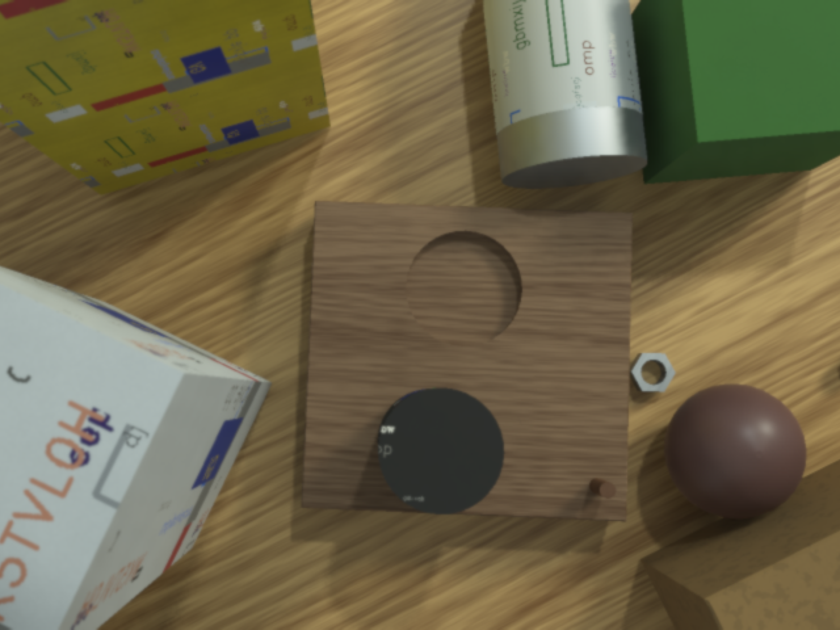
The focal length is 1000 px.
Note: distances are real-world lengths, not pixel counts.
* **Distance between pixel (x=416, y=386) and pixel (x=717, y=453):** 3.7 inches
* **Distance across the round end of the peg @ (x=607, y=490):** 0.2 inches
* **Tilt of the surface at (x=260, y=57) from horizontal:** 90 deg
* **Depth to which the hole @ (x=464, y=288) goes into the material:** 0.2 inches
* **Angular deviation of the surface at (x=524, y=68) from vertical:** 48 deg
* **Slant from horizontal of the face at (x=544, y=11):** 22 deg
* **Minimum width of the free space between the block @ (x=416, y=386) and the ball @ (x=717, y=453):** 0.5 inches
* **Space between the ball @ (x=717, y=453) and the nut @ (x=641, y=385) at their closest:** 0.3 inches
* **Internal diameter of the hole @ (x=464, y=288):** 1.5 inches
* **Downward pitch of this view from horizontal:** 85 deg
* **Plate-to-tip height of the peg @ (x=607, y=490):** 0.6 inches
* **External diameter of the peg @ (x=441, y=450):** 1.3 inches
